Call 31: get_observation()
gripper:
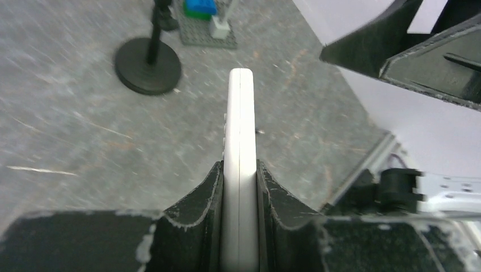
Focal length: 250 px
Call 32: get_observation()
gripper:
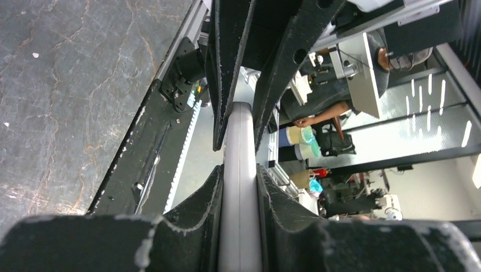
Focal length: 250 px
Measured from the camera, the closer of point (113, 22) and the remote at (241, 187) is the remote at (241, 187).
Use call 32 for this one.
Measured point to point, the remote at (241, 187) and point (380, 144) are 4723 millimetres apart.
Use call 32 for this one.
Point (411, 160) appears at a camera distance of 3829 millimetres.
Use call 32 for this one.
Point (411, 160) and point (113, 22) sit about 4488 millimetres from each other.
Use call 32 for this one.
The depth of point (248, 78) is 900 millimetres.
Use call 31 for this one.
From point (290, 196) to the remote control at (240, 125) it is 54 millimetres.
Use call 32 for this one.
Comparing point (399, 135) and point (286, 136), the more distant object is point (399, 135).
